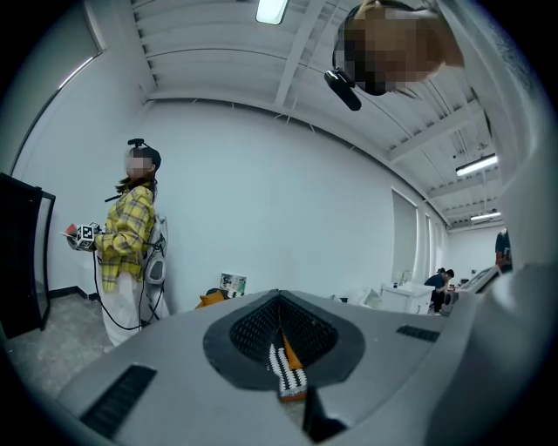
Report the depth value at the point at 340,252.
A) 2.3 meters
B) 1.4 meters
B
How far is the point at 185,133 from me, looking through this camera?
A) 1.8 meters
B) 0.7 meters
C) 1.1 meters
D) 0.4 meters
C
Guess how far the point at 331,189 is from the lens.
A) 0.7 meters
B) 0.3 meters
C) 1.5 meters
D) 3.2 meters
C
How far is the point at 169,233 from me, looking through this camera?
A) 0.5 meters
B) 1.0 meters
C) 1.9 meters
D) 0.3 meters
B
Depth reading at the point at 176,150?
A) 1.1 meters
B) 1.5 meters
A
